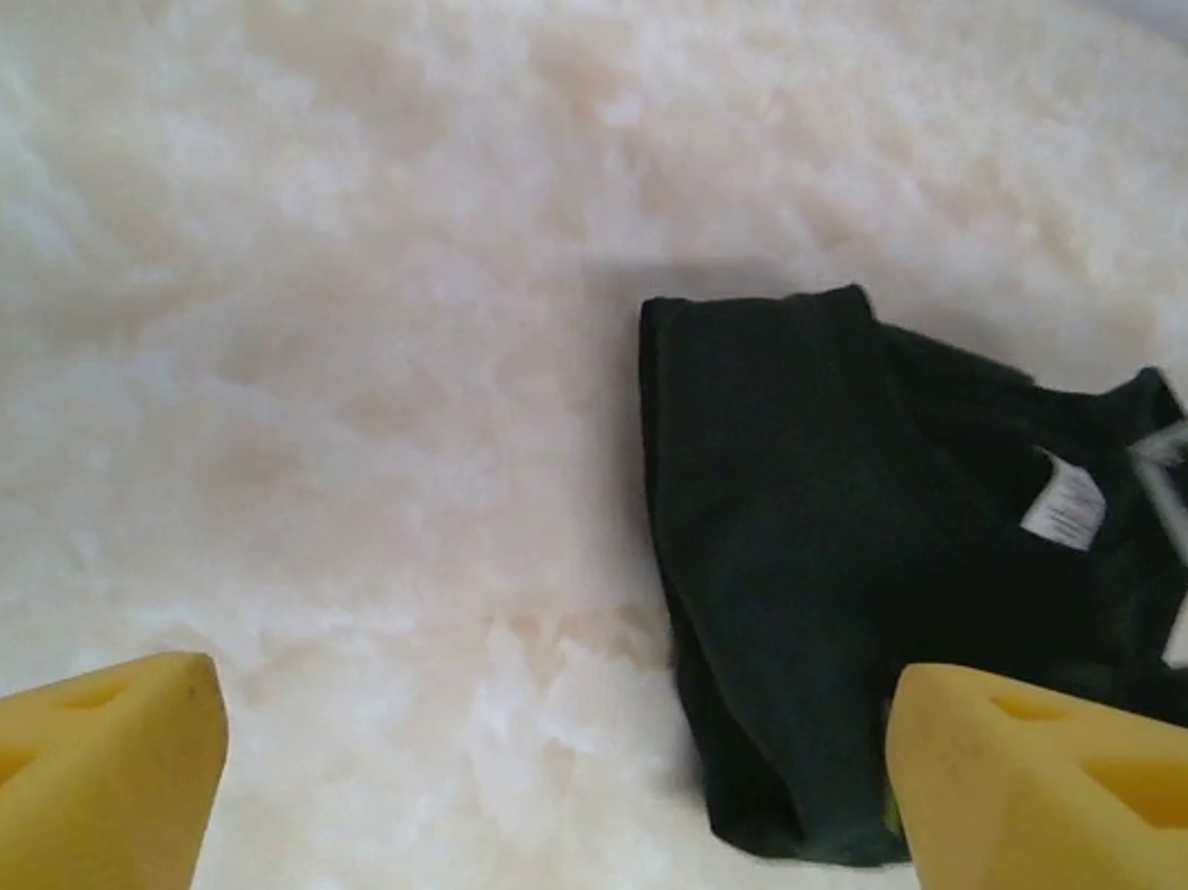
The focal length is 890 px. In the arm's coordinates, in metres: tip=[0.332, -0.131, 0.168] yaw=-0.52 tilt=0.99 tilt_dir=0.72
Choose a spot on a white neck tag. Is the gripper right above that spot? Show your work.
White neck tag: at (1065, 501)
Where the gripper would land: (284, 765)
Gap right in the image ≈ 0.208 m
Gap up in the image ≈ 0.077 m
Image right, in the arm's axes = (cos(yaw), sin(yaw)) = (cos(-0.52), sin(-0.52)) = (0.868, -0.497)
Image up, in the arm's axes = (-sin(yaw), cos(yaw)) = (0.497, 0.868)
Move = gap right * image right + gap up * image up = 0.208 * (0.868, -0.497) + 0.077 * (0.497, 0.868) = (0.219, -0.037) m
Goal = tip + move = (0.332, -0.131) + (0.219, -0.037) = (0.551, -0.168) m
Length of the move = sqrt(0.219^2 + (-0.037)^2) = 0.222 m
Lined up (within 0.02 m)? 0.222 >= 0.02, so no
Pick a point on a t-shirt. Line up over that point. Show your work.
T-shirt: at (814, 510)
Where the gripper would land: (284, 765)
Gap right in the image ≈ 0.129 m
Gap up in the image ≈ 0.069 m
Image right, in the arm's axes = (cos(yaw), sin(yaw)) = (cos(-0.52), sin(-0.52)) = (0.868, -0.497)
Image up, in the arm's axes = (-sin(yaw), cos(yaw)) = (0.497, 0.868)
Move = gap right * image right + gap up * image up = 0.129 * (0.868, -0.497) + 0.069 * (0.497, 0.868) = (0.146, -0.004) m
Goal = tip + move = (0.332, -0.131) + (0.146, -0.004) = (0.478, -0.135) m
Length of the move = sqrt(0.146^2 + (-0.004)^2) = 0.146 m
Lined up to begin with (within 0.02 m)? 0.146 >= 0.02, so no
